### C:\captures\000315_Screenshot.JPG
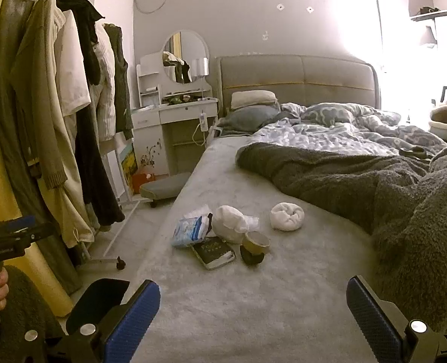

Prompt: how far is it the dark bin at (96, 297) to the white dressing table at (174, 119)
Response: 1.581 m.

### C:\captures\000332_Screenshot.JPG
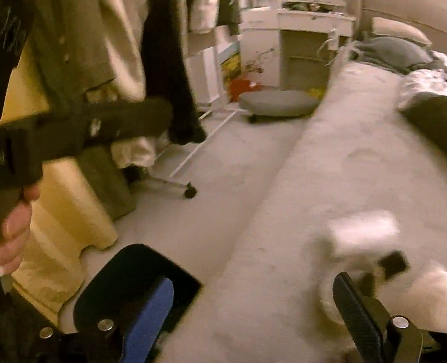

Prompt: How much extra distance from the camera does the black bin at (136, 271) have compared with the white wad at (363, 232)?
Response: 0.213 m.

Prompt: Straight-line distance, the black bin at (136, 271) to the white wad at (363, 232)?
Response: 0.362 m.

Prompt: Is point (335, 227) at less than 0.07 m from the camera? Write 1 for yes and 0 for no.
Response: 0

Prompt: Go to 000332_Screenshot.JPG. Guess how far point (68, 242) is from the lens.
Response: 0.669 m.

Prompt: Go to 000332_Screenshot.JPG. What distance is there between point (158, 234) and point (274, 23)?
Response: 1.435 m.

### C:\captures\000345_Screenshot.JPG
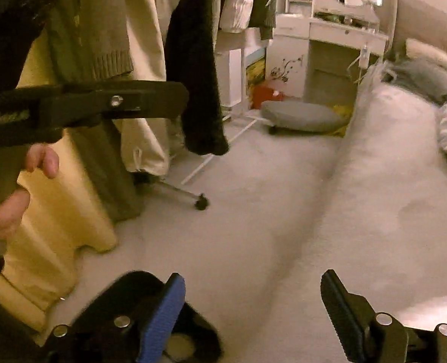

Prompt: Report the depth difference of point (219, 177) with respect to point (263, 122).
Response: -0.297 m.

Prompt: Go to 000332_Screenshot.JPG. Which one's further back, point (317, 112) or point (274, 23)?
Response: Point (274, 23).

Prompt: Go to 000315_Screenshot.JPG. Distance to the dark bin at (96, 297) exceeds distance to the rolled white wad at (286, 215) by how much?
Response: 0.093 m.

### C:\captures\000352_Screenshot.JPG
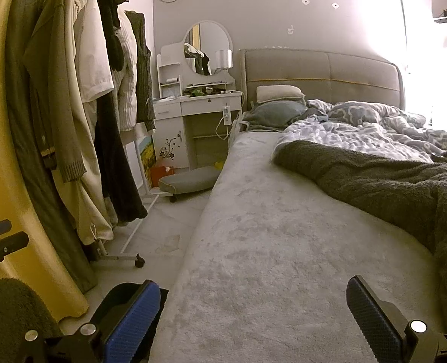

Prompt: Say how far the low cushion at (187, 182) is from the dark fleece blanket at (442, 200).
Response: 1.491 m.

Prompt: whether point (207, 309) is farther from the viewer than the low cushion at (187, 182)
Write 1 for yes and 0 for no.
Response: 0

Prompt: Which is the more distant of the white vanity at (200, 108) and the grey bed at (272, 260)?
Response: The white vanity.

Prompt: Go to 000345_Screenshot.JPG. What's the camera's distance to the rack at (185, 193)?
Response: 0.844 m.

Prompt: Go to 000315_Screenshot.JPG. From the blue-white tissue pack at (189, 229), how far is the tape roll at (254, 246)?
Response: 0.121 m.

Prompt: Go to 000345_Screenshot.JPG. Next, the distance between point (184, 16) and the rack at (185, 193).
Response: 0.592 m.

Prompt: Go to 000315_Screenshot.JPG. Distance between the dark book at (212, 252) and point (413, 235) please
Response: 0.295 m.

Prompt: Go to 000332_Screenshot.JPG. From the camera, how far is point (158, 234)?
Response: 0.791 m.

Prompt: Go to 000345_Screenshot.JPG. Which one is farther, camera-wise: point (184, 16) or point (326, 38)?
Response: Point (326, 38).

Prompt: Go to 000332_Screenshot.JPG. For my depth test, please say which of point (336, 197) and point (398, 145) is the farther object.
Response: Point (398, 145).

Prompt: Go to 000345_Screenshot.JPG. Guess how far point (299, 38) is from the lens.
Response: 1.245 m.

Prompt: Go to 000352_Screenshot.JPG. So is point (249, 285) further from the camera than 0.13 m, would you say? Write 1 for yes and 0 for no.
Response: 1

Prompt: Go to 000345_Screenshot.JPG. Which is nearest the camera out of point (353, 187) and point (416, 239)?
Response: Point (416, 239).

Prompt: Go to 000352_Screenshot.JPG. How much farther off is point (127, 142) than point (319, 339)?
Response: 1.146 m.

